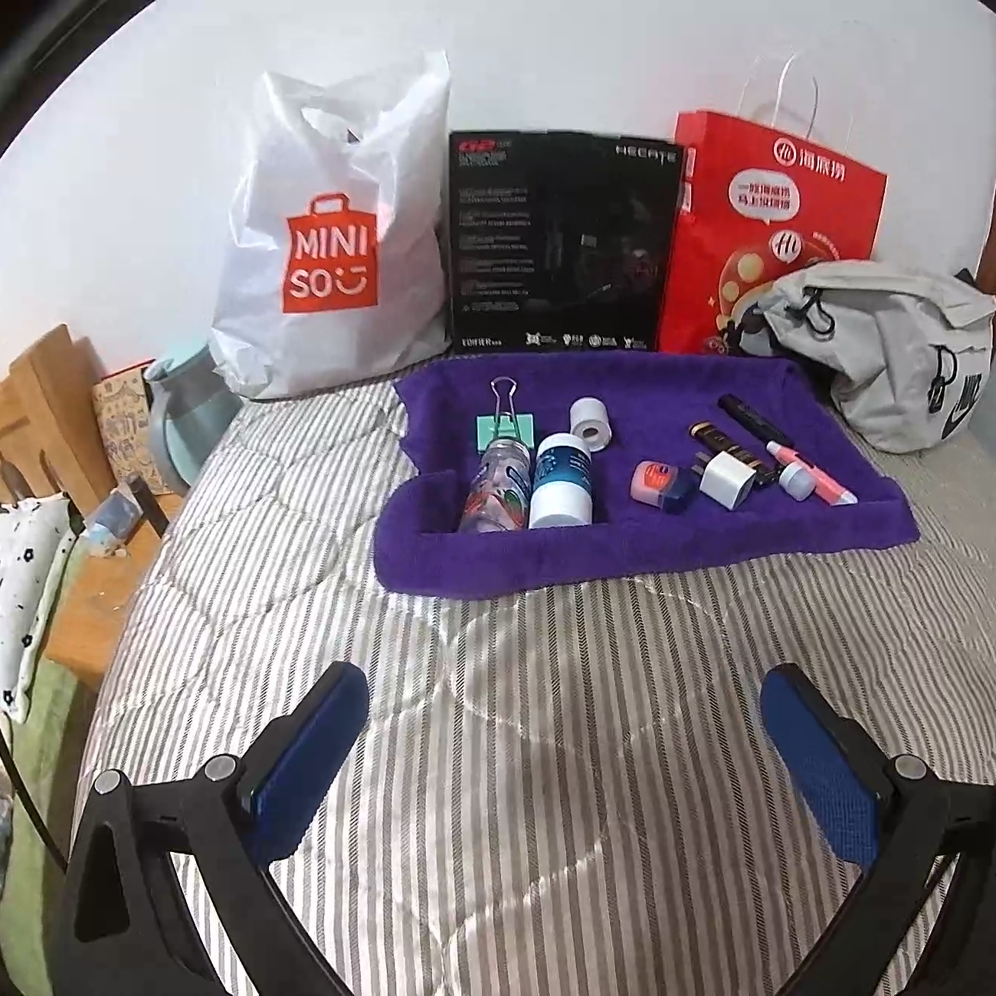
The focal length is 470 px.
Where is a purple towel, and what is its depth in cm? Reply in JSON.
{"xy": [649, 552], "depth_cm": 25.9}
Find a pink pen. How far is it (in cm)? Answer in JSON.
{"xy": [832, 488], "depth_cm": 31.3}
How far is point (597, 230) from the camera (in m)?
0.368
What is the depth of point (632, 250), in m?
0.383
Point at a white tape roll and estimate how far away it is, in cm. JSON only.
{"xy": [594, 422], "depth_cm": 32.8}
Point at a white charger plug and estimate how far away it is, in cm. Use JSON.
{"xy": [727, 477], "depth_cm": 29.8}
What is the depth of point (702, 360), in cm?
40.2
